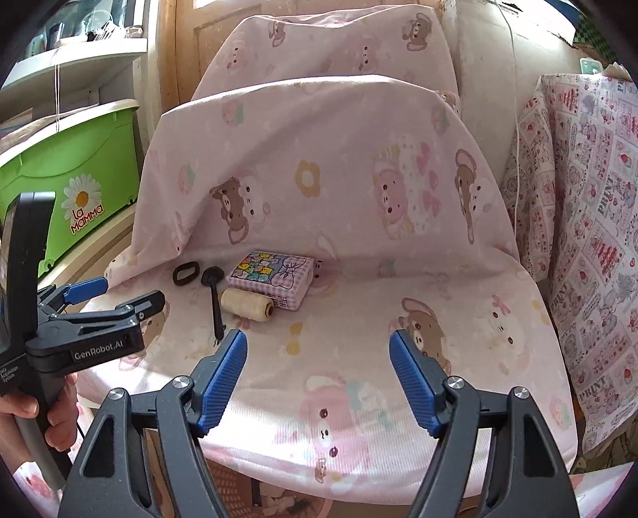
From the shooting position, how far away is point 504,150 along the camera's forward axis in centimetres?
32.1

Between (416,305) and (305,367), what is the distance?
120 mm

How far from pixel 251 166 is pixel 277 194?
0.04 m

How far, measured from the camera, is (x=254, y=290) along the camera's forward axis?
0.22 metres

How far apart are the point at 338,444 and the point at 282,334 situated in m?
0.10

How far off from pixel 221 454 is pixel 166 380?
0.260ft

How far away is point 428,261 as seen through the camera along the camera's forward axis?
0.25 metres

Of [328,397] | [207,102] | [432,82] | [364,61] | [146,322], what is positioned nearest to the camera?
[328,397]

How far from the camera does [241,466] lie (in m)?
0.11

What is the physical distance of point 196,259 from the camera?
0.937ft

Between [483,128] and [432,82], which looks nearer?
[432,82]

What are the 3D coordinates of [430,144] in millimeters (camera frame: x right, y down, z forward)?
(98, -109, 179)

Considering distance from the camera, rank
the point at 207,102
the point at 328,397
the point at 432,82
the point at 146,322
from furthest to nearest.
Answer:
the point at 432,82, the point at 146,322, the point at 207,102, the point at 328,397

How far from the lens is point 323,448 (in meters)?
0.12

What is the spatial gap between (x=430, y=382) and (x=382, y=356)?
0.11 m

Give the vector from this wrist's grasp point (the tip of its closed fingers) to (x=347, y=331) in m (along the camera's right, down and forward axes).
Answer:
(0.023, 0.016, 0.072)

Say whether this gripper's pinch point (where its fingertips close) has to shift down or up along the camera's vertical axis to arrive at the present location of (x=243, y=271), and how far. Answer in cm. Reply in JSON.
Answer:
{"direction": "up", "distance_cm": 3.3}

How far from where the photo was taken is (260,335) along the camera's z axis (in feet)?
0.66

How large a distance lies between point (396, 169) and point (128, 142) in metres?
0.62

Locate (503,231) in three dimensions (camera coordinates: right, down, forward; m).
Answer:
(0.231, -0.046, 0.240)

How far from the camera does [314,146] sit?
0.644 feet

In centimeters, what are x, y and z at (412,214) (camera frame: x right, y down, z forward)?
(8.6, -5.0, 21.1)

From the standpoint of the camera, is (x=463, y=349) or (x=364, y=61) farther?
(x=364, y=61)

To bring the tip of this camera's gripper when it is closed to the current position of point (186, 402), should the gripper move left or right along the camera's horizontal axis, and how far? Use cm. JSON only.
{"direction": "left", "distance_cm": 4.6}

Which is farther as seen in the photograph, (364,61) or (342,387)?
(364,61)

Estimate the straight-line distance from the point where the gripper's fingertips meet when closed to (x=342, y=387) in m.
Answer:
0.06

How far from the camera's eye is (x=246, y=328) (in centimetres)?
20.7
